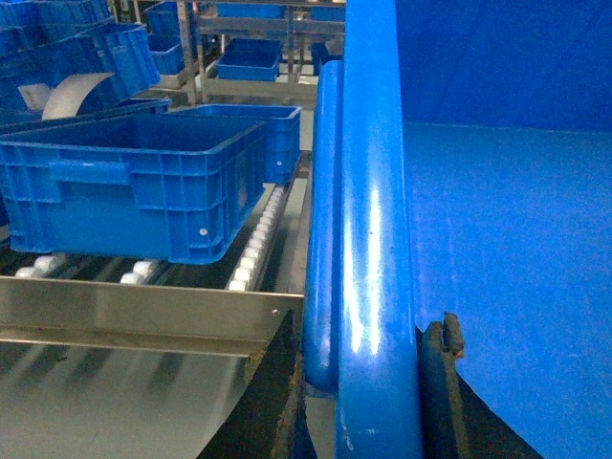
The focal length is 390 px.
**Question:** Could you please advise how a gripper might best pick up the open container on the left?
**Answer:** Grip it firmly by the rim and keep it level.

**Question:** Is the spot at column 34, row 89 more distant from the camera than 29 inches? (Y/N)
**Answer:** Y

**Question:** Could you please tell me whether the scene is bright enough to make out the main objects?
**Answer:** Yes, the lighting is bright enough to make out the main objects clearly.

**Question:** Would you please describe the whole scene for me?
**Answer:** A large, smooth blue object with a thick rounded edge fills the right side of the view, with dark gripper-like parts at the bottom against it. On the left, an open blue crate rests on a metal conveyor with pale rollers. More blue items are visible in the background.

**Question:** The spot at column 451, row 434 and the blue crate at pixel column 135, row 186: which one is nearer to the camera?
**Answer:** The spot at column 451, row 434

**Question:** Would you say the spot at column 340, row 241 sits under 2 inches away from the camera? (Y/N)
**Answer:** N

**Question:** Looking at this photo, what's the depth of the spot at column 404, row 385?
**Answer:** 2.9 inches

